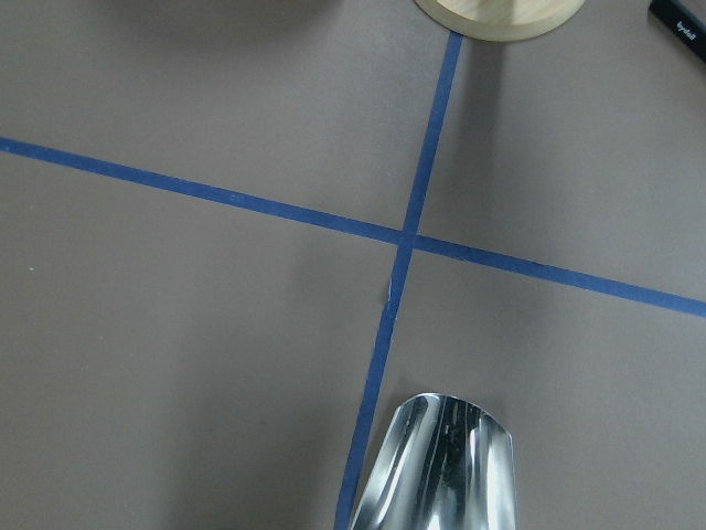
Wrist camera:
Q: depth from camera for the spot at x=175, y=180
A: 0.353 m
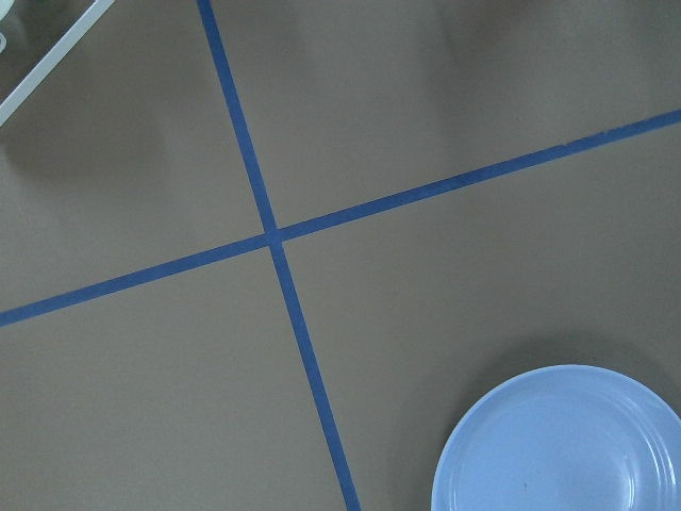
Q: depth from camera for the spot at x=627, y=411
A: 0.372 m
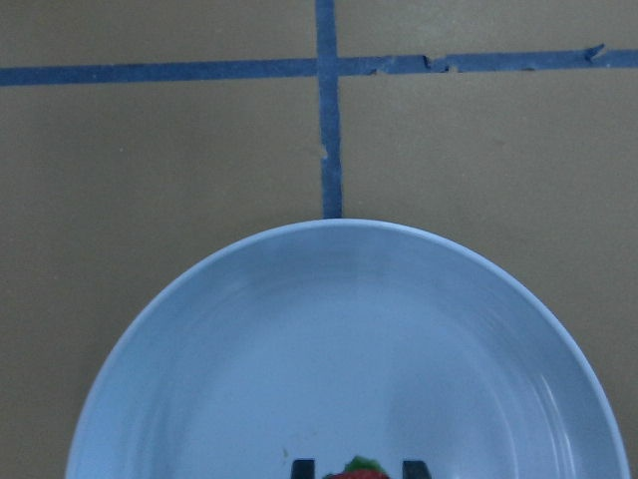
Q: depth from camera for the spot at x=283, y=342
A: 0.197 m
